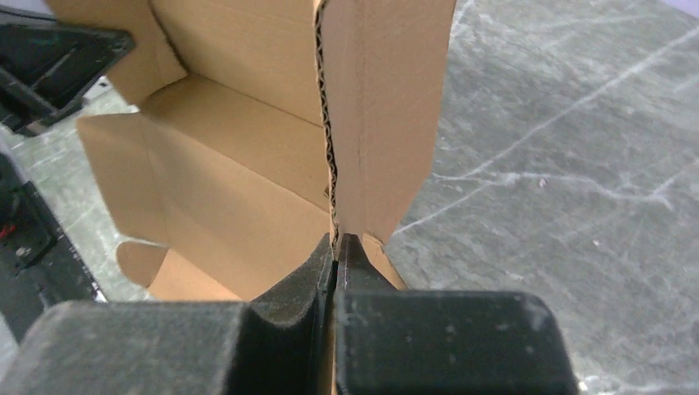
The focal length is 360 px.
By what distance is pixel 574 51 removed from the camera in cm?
40.5

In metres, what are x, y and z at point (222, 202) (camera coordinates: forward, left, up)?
(0.298, 0.111, -0.005)

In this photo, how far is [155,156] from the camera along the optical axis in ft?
1.05

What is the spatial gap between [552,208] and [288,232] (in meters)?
0.27

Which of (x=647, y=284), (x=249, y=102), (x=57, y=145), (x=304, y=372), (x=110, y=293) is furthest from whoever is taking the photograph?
(x=57, y=145)

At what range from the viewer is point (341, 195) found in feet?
0.42

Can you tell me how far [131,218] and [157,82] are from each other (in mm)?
141

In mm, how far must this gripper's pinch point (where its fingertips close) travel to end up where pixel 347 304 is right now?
116

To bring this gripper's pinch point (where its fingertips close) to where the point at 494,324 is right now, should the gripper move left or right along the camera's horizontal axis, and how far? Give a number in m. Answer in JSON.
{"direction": "right", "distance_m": 0.018}

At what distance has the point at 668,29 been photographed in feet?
1.28

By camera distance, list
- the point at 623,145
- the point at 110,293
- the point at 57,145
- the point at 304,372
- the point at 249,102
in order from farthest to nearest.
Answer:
1. the point at 57,145
2. the point at 110,293
3. the point at 623,145
4. the point at 249,102
5. the point at 304,372

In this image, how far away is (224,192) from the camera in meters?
0.29

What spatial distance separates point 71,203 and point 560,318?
2.027 feet

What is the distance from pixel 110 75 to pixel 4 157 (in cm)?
41.1

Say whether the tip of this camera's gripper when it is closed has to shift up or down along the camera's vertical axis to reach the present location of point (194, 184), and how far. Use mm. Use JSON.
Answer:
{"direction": "up", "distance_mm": 28}

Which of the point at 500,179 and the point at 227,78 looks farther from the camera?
the point at 500,179

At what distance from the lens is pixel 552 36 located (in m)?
0.41

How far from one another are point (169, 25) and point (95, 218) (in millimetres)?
315

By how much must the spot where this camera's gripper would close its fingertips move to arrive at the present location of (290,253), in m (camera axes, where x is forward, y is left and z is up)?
(0.135, 0.046, -0.027)

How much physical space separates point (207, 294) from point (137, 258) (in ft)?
0.33

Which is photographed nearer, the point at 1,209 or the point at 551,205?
the point at 551,205

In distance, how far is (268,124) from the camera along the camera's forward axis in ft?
0.94

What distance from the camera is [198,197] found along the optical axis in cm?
31.3

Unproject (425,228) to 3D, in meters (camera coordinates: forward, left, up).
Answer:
(0.387, -0.075, -0.035)

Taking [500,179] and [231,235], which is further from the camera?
[500,179]

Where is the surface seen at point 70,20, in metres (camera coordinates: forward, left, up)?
(0.254, 0.205, 0.125)

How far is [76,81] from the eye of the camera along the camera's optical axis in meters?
0.27
